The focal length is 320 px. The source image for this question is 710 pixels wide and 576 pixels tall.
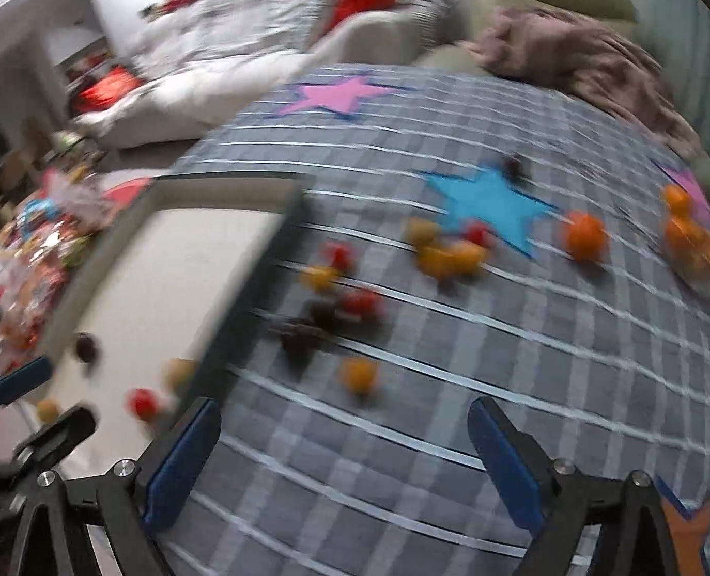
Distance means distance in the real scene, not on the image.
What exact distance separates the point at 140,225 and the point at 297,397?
0.279 meters

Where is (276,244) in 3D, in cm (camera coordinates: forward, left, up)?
(22.8, 5.8, 3.3)

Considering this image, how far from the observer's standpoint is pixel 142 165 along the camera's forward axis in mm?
1731

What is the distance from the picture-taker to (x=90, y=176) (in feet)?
2.006

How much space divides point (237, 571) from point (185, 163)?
0.445m

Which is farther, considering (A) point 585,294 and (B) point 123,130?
(B) point 123,130

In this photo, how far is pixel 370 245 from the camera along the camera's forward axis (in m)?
0.235

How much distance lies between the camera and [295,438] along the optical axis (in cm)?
16.1

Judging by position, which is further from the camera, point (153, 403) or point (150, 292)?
point (150, 292)

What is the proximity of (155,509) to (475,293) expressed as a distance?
0.667 ft

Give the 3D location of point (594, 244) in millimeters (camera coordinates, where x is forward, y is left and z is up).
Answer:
(183, -175, 36)

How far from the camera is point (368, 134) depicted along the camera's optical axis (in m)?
0.335

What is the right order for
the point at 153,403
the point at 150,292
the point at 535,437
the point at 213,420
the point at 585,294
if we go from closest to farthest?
the point at 213,420, the point at 535,437, the point at 153,403, the point at 585,294, the point at 150,292

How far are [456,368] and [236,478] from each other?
143 mm

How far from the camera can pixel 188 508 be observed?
138mm

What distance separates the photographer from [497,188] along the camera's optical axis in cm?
26.0

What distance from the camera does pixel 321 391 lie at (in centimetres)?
17.7
